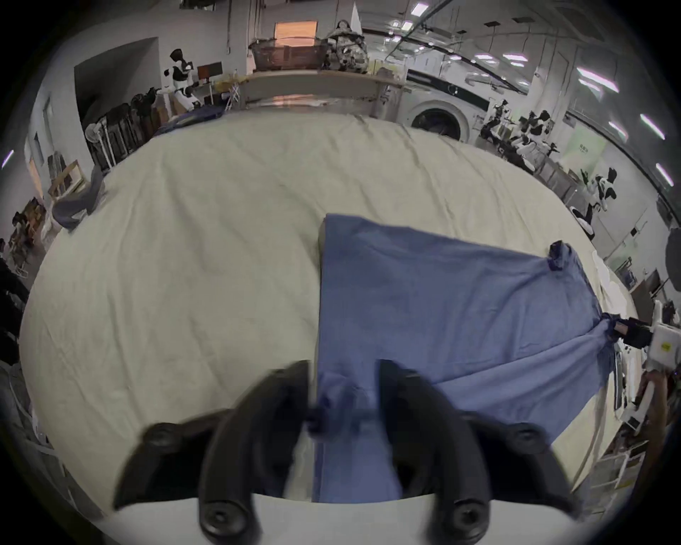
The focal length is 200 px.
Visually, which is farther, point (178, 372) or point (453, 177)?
point (453, 177)

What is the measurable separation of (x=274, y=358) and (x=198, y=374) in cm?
7.1

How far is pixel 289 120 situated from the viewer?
0.50 m

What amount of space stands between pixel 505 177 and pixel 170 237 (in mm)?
863

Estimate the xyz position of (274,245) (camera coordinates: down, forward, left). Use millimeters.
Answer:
(-30, 211, 72)

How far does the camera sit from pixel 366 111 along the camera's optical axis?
1.00 metres

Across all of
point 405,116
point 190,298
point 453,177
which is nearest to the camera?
point 190,298

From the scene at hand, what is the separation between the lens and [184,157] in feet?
1.04

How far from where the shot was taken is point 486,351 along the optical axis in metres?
0.17

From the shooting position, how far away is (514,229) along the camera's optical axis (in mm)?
306

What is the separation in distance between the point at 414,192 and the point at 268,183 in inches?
9.24

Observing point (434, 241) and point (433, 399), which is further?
point (434, 241)

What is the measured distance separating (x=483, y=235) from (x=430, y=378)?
0.817ft

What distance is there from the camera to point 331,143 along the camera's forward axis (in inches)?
15.32

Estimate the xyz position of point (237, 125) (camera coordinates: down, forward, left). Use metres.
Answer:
(-0.447, 0.452, 0.313)

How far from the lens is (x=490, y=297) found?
209 mm

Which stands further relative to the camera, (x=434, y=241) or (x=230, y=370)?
(x=434, y=241)

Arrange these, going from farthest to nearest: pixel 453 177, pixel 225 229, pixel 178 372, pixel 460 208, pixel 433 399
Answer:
1. pixel 453 177
2. pixel 460 208
3. pixel 225 229
4. pixel 178 372
5. pixel 433 399

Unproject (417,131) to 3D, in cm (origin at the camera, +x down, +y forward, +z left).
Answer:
(-51.9, 58.8, -28.3)

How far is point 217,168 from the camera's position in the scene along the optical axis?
0.29 m

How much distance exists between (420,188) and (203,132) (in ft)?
2.06

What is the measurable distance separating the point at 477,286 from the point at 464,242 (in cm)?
7.3

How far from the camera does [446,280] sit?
21.5 cm
